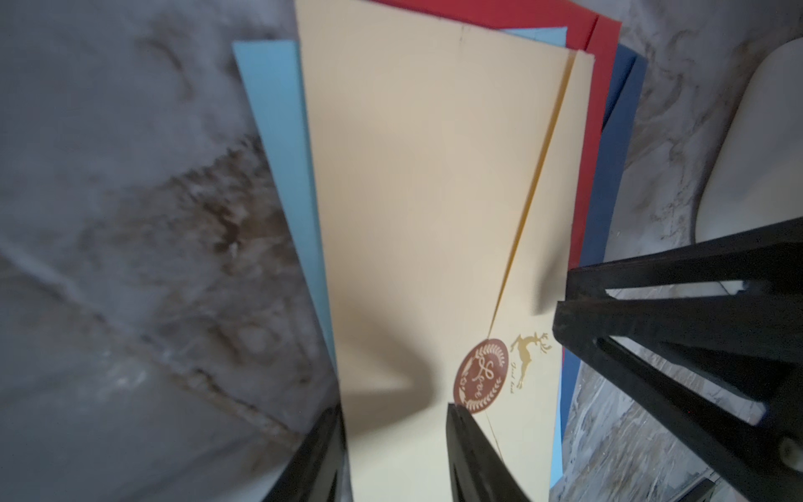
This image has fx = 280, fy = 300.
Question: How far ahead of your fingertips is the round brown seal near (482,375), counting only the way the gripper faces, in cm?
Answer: 1.3 centimeters

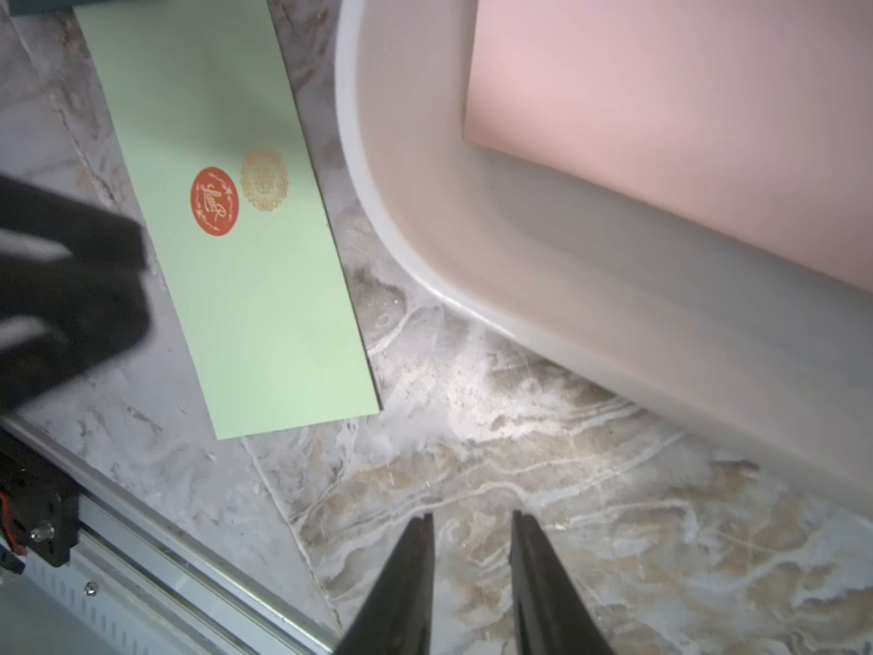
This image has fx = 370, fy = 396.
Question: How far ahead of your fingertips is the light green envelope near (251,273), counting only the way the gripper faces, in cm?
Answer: 11.0 centimeters

